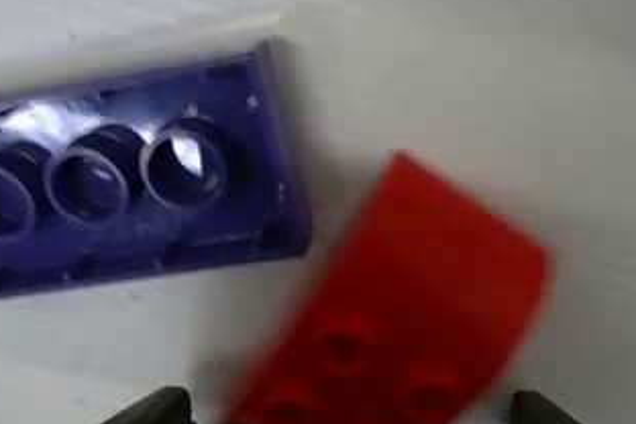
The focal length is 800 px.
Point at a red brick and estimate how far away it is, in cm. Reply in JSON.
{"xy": [390, 333], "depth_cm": 13.0}
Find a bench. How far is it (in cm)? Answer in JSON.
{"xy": [626, 25], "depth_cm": 11.4}
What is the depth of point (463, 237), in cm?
12.6
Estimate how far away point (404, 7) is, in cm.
11.6
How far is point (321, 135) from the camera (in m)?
0.126
